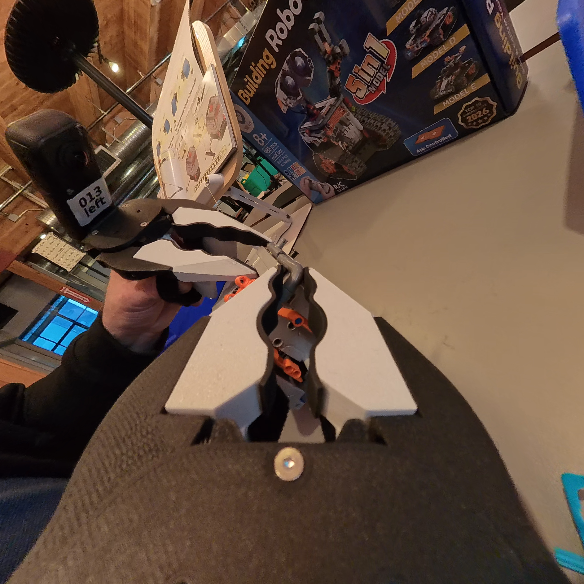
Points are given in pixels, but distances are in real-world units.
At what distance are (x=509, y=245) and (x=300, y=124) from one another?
302mm

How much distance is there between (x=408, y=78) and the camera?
241 mm

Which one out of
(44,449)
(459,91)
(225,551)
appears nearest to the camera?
(225,551)

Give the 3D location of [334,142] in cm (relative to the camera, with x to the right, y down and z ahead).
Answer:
(6.0, -20.7, 34.6)

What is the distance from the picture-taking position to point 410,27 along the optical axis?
20.9 centimetres

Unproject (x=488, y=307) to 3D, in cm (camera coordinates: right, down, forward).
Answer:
(12.1, 0.9, 15.3)

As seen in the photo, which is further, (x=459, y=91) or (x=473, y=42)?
(x=459, y=91)

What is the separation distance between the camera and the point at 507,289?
0.151m

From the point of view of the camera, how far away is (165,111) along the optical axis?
49.8 centimetres

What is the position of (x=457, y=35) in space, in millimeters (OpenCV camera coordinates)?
(134, -207, 201)

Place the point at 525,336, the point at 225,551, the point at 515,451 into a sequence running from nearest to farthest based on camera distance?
1. the point at 225,551
2. the point at 515,451
3. the point at 525,336

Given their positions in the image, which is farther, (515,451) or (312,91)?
(312,91)

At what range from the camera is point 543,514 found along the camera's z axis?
9.6 cm

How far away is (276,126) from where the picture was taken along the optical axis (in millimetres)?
371

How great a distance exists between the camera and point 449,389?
68 mm

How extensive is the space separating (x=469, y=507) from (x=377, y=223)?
0.953 feet

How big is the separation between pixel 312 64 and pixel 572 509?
1.236 feet

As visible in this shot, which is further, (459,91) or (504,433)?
(459,91)

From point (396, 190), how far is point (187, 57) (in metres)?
0.387

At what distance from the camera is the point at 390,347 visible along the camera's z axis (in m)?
0.081

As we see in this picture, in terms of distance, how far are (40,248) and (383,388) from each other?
3258mm

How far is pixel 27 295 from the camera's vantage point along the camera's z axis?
483.7 centimetres

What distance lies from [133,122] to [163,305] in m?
5.840
